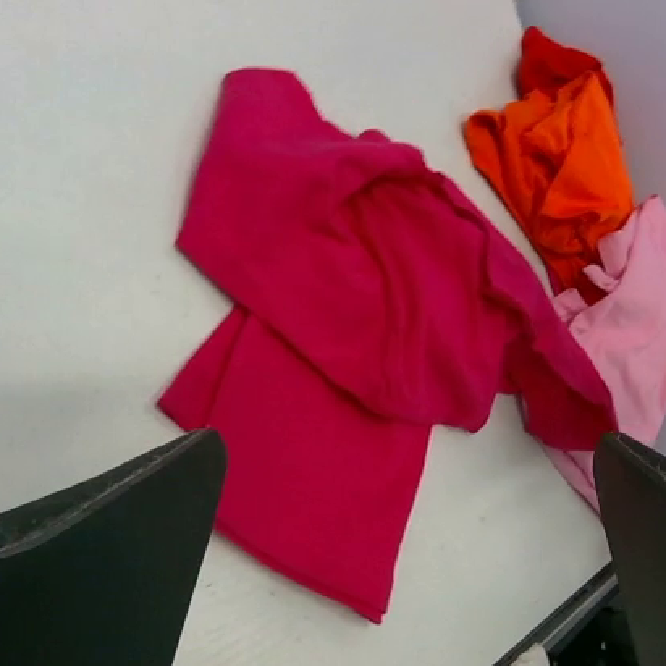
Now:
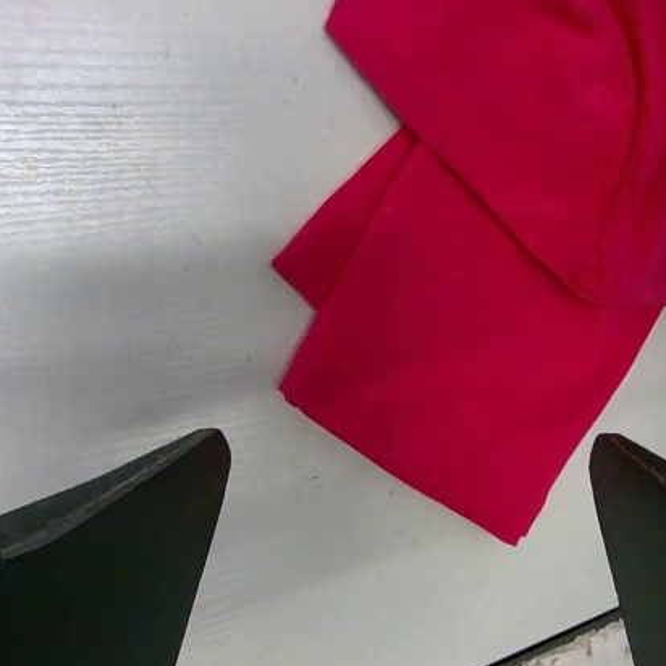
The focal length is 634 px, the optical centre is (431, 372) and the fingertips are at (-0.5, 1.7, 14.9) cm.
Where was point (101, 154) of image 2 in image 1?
[19, 327]
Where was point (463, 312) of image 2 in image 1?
[300, 432]
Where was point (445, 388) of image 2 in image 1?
[300, 490]
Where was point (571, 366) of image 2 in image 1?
[383, 468]
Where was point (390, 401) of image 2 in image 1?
[262, 504]
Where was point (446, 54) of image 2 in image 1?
[262, 256]
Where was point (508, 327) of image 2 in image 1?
[333, 440]
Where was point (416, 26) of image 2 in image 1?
[239, 241]
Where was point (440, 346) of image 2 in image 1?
[290, 458]
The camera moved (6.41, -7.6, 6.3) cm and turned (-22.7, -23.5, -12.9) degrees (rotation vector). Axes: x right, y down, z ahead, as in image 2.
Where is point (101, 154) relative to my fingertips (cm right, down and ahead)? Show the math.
Match in image 1: (19, 327)
Lens distortion: small
With the camera's turn undone = (19, 327) rotated by (22.7, 23.5, 12.9) degrees = (343, 17)
Shift in x = 343 - 101 = 242 px
Pixels from centre = 343 - 431 = -88 px
Depth = (focal length * move right - pixels from centre * move ahead) / shift = (634 * 6.41 - (-88) * 6.3) / 242 = (4063.94 - (-554.4)) / 242 = 4618.34 / 242 = 19.1 cm
Right of the camera = (x - centre x) * depth / focal length = (101 - 431) * 19.1 / 634 = -9.9 cm
Down from the camera = (y - centre y) * depth / focal length = (154 - 372) * 19.1 / 634 = -6.6 cm
From the fingertips = (right, down, depth) - fingertips = (-9.9, -6.6, 19.1) - (-0.5, 1.7, 14.9) = (-9.4, -8.3, 4.2) cm
Would closing now pinch that exact spot? no
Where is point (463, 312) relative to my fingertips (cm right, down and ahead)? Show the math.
Match in image 1: (300, 432)
Lens distortion: small
With the camera's turn undone = (300, 432) rotated by (22.7, 23.5, 12.9) degrees = (585, 171)
Shift in y = 171 - 312 = -141 px
Pixels from centre = 171 - 372 = -201 px
Depth = (focal length * move down - pixels from centre * move ahead) / shift = (634 * (-7.6) - (-201) * 6.3) / (-141) = (-4818.4 - (-1266.3)) / (-141) = -3552.1 / (-141) = 25.2 cm
Right of the camera = (x - centre x) * depth / focal length = (463 - 431) * 25.2 / 634 = 1.3 cm
Down from the camera = (y - centre y) * depth / focal length = (312 - 372) * 25.2 / 634 = -2.4 cm
From the fingertips = (right, down, depth) - fingertips = (1.3, -2.4, 25.2) - (-0.5, 1.7, 14.9) = (1.8, -4.1, 10.3) cm
Would closing now pinch that exact spot? no
